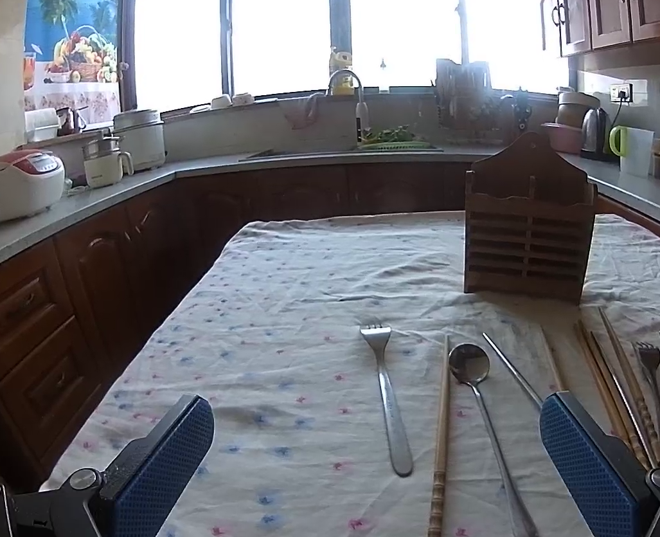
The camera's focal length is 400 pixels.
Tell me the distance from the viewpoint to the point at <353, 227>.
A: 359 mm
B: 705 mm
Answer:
B: 705 mm
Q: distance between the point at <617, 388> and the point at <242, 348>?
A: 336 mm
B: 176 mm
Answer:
A: 336 mm
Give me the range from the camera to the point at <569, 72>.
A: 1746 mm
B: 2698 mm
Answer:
A: 1746 mm
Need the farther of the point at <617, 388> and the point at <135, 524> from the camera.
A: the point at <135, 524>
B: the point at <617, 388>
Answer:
B: the point at <617, 388>
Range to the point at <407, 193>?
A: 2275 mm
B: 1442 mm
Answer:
B: 1442 mm
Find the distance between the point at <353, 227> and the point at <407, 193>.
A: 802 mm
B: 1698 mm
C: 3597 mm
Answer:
A: 802 mm
